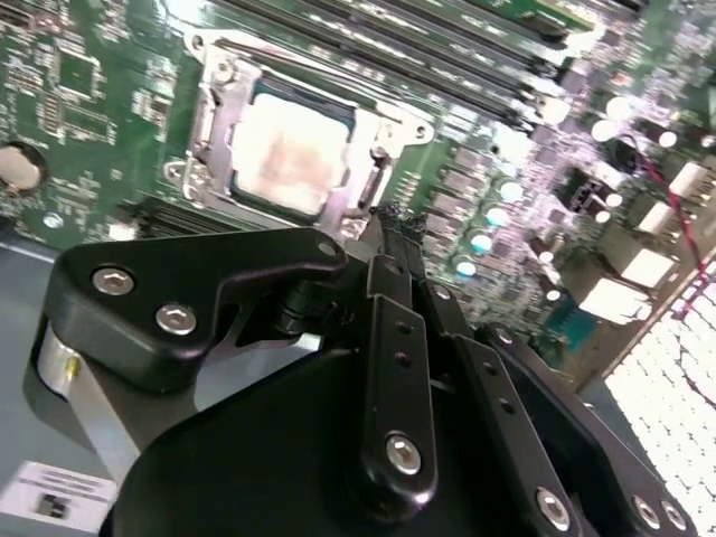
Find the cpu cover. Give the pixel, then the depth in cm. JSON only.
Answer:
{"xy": [215, 112], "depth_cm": 17.8}

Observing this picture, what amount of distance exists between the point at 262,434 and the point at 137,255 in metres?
0.04

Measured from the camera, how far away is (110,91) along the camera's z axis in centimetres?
18.1

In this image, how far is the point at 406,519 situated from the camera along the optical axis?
6.0cm

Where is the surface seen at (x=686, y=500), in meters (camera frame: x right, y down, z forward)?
(0.109, 0.078, 0.145)

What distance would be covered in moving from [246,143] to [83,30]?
7.5 cm

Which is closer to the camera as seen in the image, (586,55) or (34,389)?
(34,389)

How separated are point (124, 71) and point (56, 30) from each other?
28mm

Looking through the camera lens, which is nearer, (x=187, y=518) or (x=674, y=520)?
(x=187, y=518)

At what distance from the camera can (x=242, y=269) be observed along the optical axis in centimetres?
9.0

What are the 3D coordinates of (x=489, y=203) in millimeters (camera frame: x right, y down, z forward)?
(58, -28, 195)

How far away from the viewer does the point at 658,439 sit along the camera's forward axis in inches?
6.39

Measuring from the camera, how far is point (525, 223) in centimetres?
20.1

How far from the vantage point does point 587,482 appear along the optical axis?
3.39 inches

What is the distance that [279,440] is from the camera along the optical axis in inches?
2.54

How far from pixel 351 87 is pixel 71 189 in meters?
0.14

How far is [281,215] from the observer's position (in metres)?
0.20

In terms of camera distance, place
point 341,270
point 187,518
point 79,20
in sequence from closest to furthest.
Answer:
point 187,518 < point 341,270 < point 79,20
